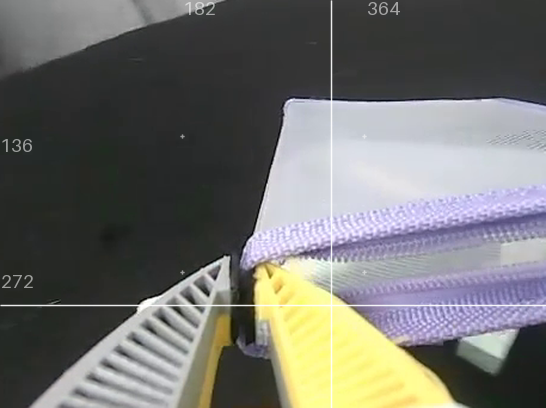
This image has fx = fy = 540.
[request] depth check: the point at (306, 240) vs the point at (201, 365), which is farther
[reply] the point at (306, 240)
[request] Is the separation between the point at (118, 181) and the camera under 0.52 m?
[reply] yes
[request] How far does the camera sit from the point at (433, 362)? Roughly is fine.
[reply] about 0.23 m
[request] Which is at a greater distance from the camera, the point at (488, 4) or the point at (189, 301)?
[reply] the point at (488, 4)
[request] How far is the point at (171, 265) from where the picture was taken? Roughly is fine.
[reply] about 0.29 m
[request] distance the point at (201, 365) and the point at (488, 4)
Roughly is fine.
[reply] about 0.40 m
